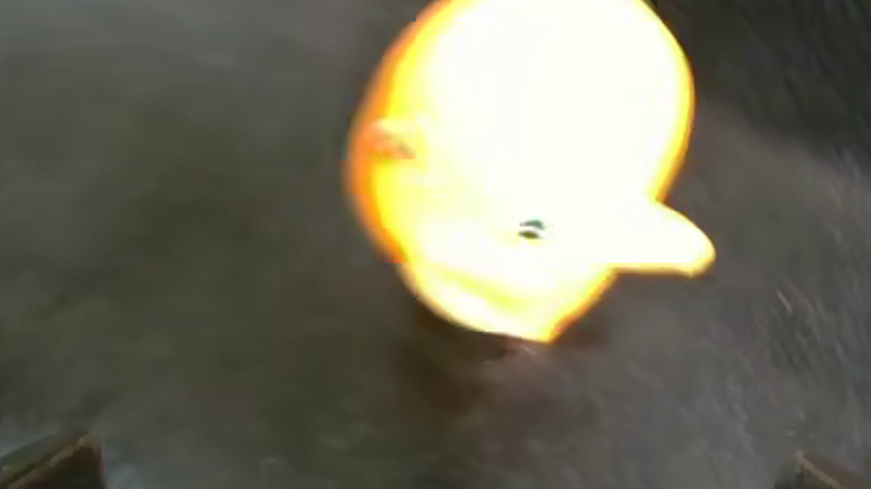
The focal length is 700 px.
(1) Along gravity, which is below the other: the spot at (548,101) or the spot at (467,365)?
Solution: The spot at (467,365) is lower.
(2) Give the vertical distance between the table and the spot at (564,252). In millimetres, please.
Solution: Its height is 100 millimeters.
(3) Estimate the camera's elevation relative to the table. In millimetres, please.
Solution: The camera is at 241 millimeters.
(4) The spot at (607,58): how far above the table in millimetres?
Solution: It's 123 millimeters up.
